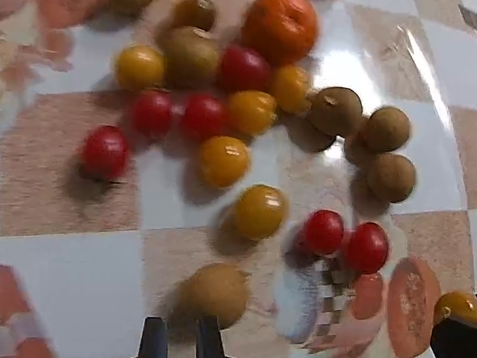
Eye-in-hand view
- the red tomato at [368, 245] camera distance (inches): 6.6
- estimated 3D distance, the orange at [280, 24] to the kiwi at [335, 113] (inches): 1.9
- the yellow tomato at [221, 155] width across (inches): 0.8
